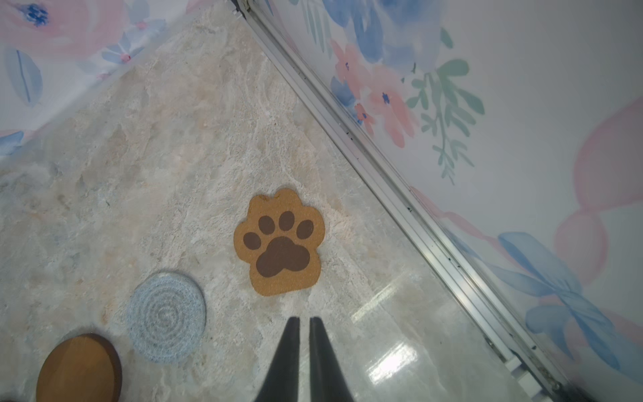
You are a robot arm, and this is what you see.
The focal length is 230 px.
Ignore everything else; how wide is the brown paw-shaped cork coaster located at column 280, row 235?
About 0.114m.
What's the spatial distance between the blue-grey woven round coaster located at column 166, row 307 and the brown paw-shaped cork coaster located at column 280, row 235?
Looks like 0.169m.
